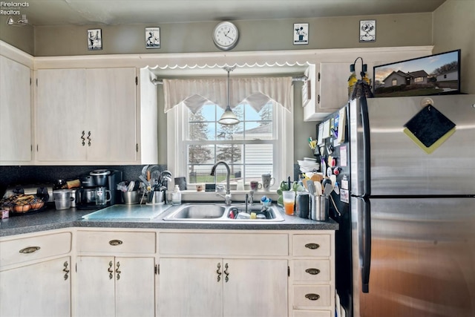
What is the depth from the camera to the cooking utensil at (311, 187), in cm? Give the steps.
Opposite edges: (309, 179), (312, 195)
True size across the view ~ 10.9 cm
Size in the image = sqrt((312 - 309)**2 + (195 - 179)**2) = 16 px
Focal length ~ 230 px
Distance from the camera = focal length * true size / size in the image = 230 * 10.9 / 16 = 156.7 cm
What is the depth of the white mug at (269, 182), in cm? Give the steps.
Opposite edges: (268, 173), (268, 191)
True size across the view ~ 17.0 cm
Size in the image = 191 - 173 = 18 px
Distance from the camera = focal length * true size / size in the image = 230 * 17.0 / 18 = 217.2 cm
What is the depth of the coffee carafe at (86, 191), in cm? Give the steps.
Opposite edges: (86, 174), (85, 209)
True size across the view ~ 30.0 cm
Size in the image = sqrt((86 - 85)**2 + (209 - 174)**2) = 35 px
Distance from the camera = focal length * true size / size in the image = 230 * 30.0 / 35 = 197.1 cm
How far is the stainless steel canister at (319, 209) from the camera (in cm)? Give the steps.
Opposite edges: (319, 195), (319, 221)
True size across the view ~ 18.1 cm
Size in the image = 221 - 195 = 26 px
Distance from the camera = focal length * true size / size in the image = 230 * 18.1 / 26 = 160.1 cm
